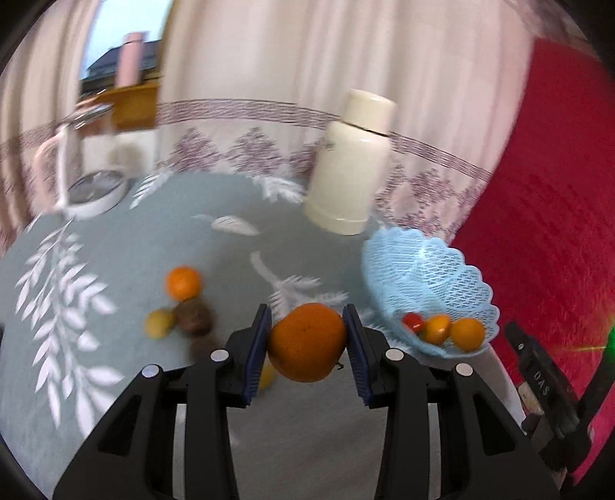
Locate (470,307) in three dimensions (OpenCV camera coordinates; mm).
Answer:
(244, 82, 281)

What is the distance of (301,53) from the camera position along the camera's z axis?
1.303 ft

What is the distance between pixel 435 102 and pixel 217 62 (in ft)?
2.10

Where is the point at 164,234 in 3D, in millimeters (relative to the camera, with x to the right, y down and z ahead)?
(-204, -25, 300)

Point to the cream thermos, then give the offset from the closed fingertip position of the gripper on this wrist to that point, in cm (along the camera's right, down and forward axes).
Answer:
(354, 162), offset (7.7, -17.5, 21.6)

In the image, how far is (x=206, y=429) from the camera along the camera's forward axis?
1.73 inches

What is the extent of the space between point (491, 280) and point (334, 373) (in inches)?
38.86

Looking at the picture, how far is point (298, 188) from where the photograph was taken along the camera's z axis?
0.52 m

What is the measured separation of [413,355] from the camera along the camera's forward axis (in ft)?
0.76

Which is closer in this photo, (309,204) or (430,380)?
(430,380)

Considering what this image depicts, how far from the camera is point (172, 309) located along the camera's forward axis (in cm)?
21.5

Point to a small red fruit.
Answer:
(412, 321)

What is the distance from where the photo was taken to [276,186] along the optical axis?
491mm

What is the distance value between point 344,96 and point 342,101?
15 mm

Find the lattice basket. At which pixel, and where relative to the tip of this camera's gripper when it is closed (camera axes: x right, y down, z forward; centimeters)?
[423, 269], offset (18.9, -0.6, 21.3)

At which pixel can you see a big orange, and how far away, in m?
(308,340), 0.092 m

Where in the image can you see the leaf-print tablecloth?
[96,385]

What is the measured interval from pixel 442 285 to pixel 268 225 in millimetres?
296

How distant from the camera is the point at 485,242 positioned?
0.85m

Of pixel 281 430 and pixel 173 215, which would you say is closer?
pixel 281 430

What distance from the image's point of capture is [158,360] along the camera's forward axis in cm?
16.8

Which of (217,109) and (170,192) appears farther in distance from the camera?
(217,109)
